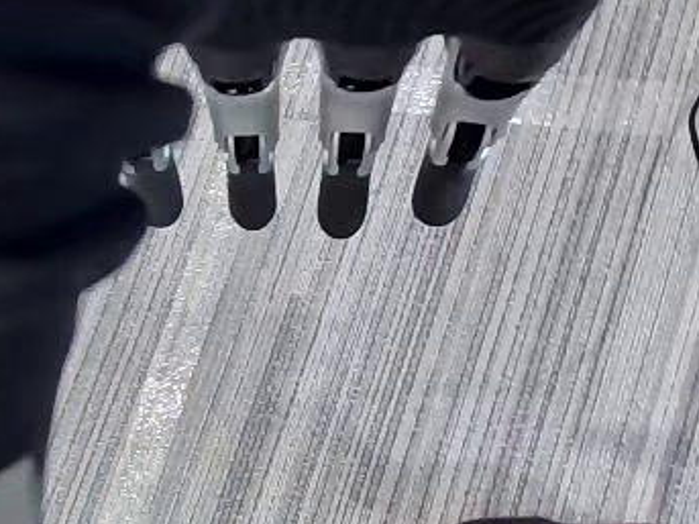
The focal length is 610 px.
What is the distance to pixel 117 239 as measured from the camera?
0.067 m

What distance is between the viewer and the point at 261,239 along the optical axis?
68.6cm

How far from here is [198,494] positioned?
591 millimetres

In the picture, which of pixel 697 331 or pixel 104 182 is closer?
pixel 104 182

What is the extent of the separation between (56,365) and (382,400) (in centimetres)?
54.8

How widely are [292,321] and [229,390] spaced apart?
9.9 cm

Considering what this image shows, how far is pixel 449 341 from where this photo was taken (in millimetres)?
612

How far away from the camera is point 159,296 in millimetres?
681

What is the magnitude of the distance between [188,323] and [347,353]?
18.2 centimetres

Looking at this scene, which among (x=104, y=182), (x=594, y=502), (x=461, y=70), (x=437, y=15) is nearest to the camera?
(x=104, y=182)

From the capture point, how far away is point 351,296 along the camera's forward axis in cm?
64.2

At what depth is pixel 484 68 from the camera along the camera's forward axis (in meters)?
0.128

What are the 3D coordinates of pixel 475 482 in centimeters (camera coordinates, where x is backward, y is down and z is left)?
(-56.3, 19.7, -11.1)

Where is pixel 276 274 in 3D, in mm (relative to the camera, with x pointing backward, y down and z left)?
(-666, 13, 79)

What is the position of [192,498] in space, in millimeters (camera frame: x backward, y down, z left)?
(-590, 240, 157)

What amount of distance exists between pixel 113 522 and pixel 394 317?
1.190ft

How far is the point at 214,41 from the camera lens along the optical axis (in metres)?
0.098

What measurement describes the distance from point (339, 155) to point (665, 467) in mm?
503

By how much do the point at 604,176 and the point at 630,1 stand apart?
197mm

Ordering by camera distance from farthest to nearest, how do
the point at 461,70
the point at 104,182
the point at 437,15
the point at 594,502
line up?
the point at 594,502 > the point at 461,70 > the point at 437,15 > the point at 104,182

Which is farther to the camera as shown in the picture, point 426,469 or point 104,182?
point 426,469

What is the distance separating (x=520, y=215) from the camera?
0.648 m
